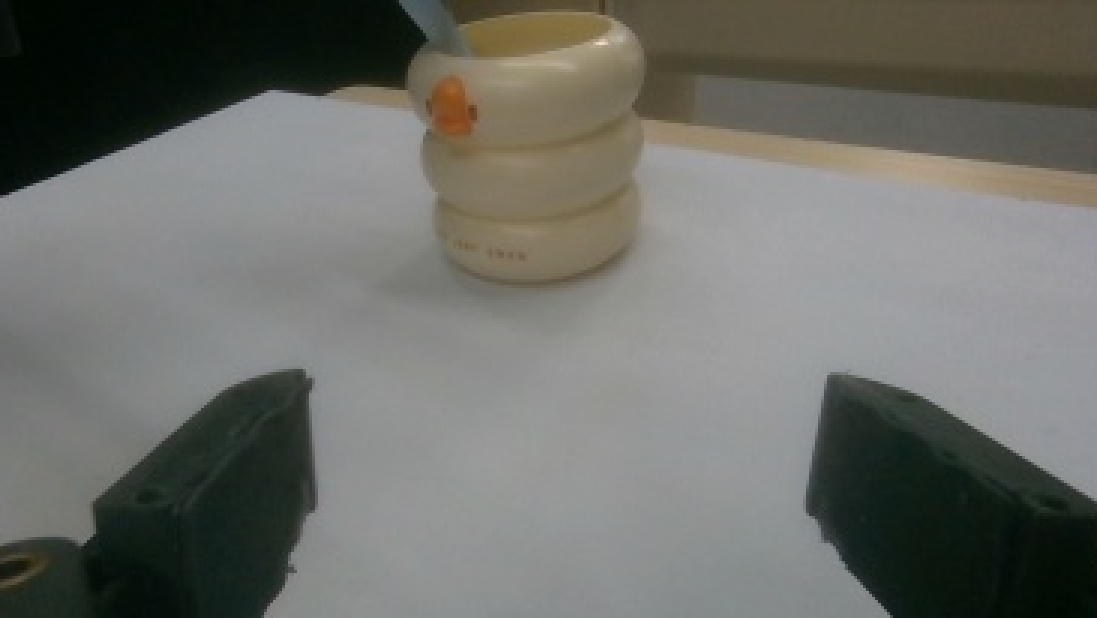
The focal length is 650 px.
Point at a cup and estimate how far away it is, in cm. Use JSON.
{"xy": [532, 142], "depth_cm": 26.3}
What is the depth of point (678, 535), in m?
0.195
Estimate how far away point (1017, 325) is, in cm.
25.5
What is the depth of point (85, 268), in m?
0.365
